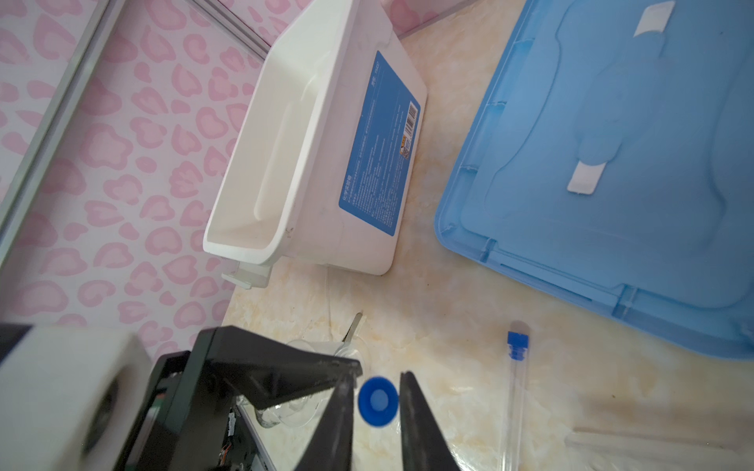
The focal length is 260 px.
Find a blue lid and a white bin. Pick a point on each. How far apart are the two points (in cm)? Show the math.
Blue lid: at (378, 395), depth ≈ 10.5 cm
White bin: at (310, 201), depth ≈ 23.5 cm
Offset in the image plane ≈ 10.5 cm
Depth offset = 23.5 − 10.5 = 13.0 cm
Distance = √(offset in the image plane² + depth offset²) = √(10.5² + 13.0²) = 16.7 cm
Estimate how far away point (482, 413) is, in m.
0.233
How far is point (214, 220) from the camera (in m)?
0.371
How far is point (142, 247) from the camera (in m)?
0.622
